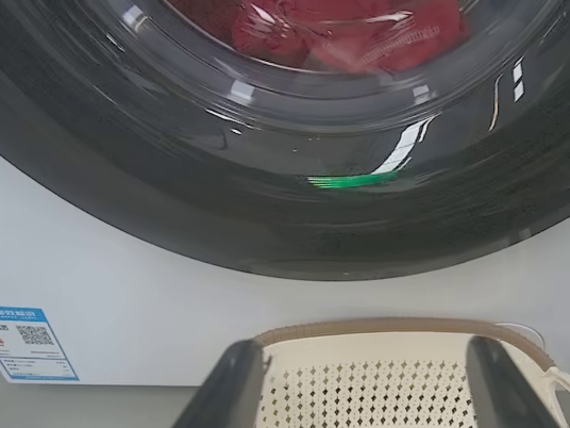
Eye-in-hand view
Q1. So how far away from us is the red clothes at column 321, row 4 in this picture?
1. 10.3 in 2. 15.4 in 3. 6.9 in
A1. 2

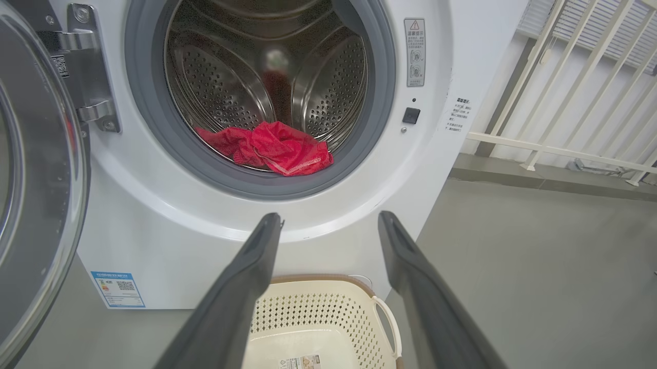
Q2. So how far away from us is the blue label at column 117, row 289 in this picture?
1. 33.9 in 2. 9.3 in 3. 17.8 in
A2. 3

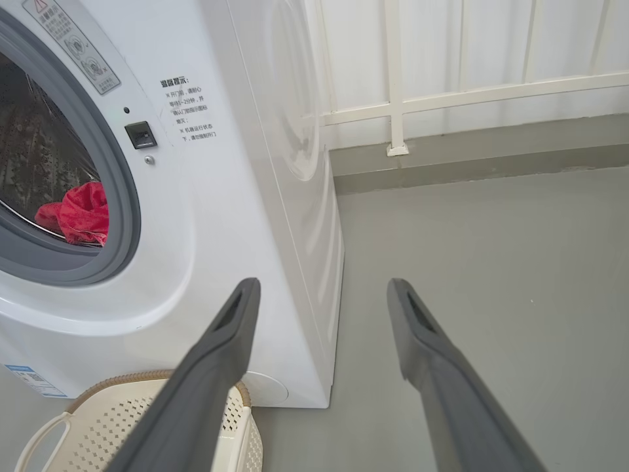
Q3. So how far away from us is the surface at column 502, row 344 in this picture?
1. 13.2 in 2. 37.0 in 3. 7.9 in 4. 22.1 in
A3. 4

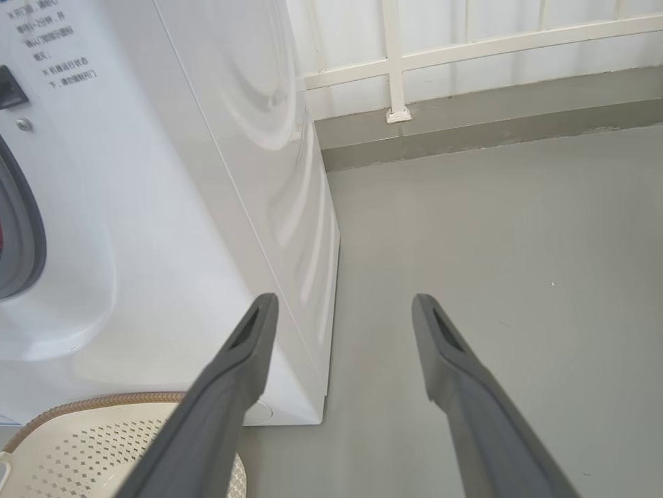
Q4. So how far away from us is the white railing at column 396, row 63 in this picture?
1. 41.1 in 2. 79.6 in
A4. 1

